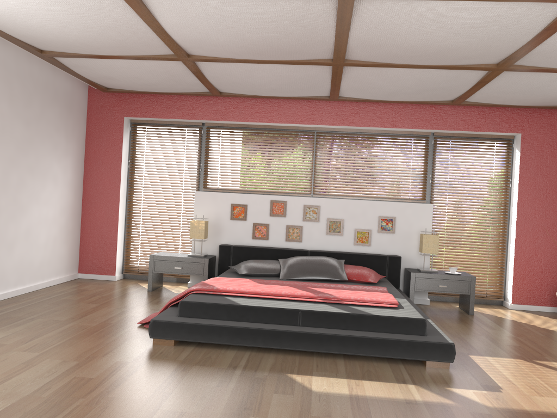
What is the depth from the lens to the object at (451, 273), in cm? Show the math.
Edge pixels: (444, 272), (461, 273)
Real span across the view ≈ 19.1 cm
Apparent span = √((461 − 444)² + (273 − 272)²) = 17 px
Focal length ≈ 480 px
Depth = focal length × real span ÷ apparent span = 480 × 19.1 ÷ 17 = 539.3 cm
